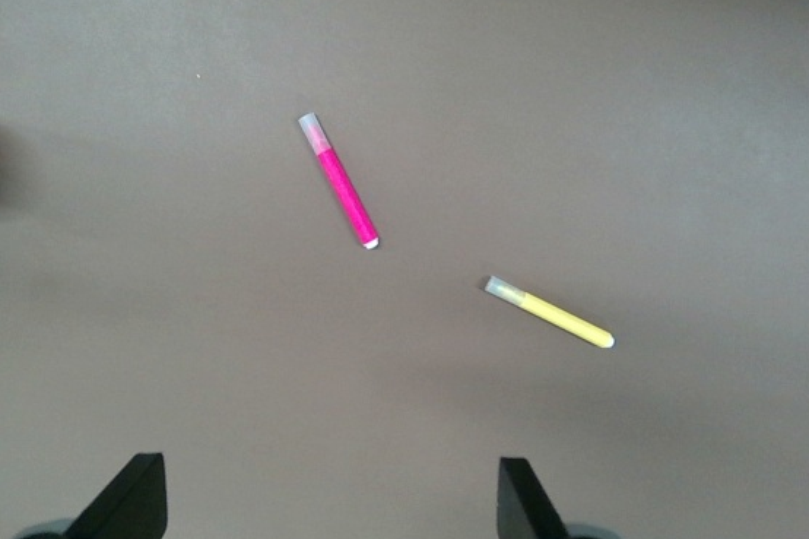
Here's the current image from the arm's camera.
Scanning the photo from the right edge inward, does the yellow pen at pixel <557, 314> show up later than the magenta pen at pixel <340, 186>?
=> no
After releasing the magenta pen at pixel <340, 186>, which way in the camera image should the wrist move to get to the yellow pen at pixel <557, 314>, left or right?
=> right
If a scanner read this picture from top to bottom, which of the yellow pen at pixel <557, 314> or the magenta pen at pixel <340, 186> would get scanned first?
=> the magenta pen
